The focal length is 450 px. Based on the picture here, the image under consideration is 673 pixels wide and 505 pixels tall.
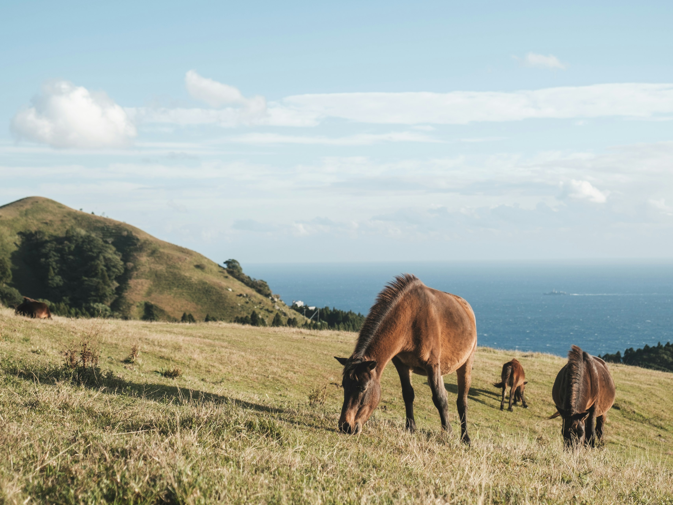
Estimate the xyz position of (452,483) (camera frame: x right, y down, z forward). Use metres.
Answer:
(1.14, 2.28, 4.42)

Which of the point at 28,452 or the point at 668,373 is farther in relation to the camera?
the point at 668,373

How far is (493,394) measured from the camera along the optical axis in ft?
63.7

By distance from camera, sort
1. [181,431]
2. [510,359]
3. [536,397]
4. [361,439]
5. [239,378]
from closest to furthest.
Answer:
1. [181,431]
2. [361,439]
3. [239,378]
4. [536,397]
5. [510,359]

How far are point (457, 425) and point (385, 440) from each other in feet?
17.3

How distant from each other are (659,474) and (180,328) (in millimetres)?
24579

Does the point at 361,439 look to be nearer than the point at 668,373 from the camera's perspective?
Yes

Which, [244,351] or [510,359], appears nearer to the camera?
[244,351]

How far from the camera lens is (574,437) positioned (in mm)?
8741

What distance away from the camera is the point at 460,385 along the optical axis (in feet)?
32.1

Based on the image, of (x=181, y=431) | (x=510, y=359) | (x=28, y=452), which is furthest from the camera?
(x=510, y=359)

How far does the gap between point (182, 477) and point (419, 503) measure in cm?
200

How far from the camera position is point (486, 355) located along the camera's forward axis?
2960cm

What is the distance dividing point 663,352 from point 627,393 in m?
36.9

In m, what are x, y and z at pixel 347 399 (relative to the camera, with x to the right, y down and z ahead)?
(0.18, 2.27, 6.95)

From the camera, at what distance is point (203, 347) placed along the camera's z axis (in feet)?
62.8

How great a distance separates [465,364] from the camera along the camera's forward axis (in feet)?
32.0

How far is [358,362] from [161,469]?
3600 millimetres

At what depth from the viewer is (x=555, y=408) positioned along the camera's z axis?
19200mm

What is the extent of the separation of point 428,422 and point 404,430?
245 inches

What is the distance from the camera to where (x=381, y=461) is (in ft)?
17.3

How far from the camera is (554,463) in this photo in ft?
21.5

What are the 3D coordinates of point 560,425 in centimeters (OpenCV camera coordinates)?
(834, 647, 1666)
